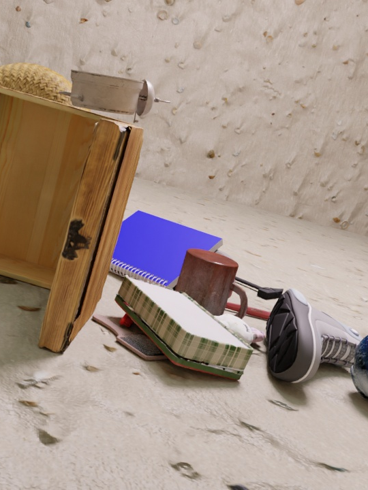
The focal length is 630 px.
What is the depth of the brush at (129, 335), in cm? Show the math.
Edges: (99, 314), (158, 360)
Real span parallel to the image plane ~ 10.0 cm
Span in the image = sqrt((158 - 99)**2 + (360 - 314)**2) = 75 px
Depth = focal length * real span / span in the image = 630 * 10.0 / 75 = 84.0 cm
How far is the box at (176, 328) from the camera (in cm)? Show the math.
Edges: (122, 281), (241, 376)
Real span parallel to the image plane ~ 20.5 cm
Span in the image = sqrt((241 - 122)**2 + (376 - 281)**2) = 152 px
Depth = focal length * real span / span in the image = 630 * 20.5 / 152 = 85.0 cm
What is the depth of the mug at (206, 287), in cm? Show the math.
Edges: (177, 279), (247, 303)
Real span parallel to the image plane ~ 11.9 cm
Span in the image = sqrt((247 - 177)**2 + (303 - 279)**2) = 74 px
Depth = focal length * real span / span in the image = 630 * 11.9 / 74 = 101.3 cm
